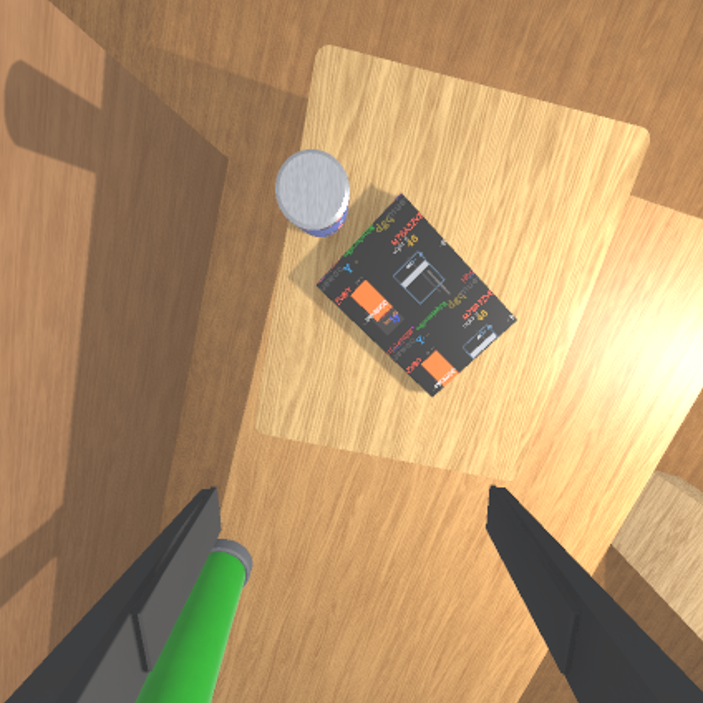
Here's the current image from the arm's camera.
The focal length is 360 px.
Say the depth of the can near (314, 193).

About 0.315 metres

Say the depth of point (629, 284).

About 0.465 metres

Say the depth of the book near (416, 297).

About 0.444 metres

